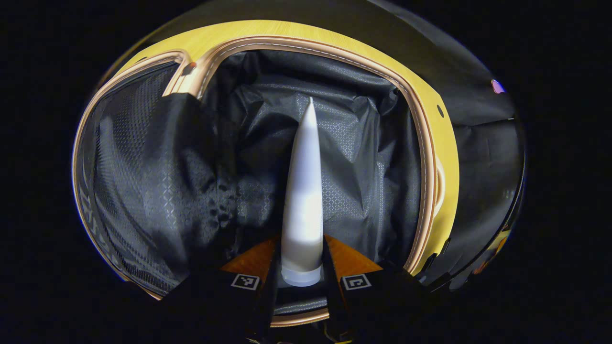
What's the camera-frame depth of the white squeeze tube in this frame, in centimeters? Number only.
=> 10.8
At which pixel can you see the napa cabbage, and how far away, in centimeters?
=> Not in view.
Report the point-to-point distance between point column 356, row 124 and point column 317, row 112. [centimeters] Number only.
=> 5.3
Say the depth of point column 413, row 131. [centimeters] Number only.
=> 14.5
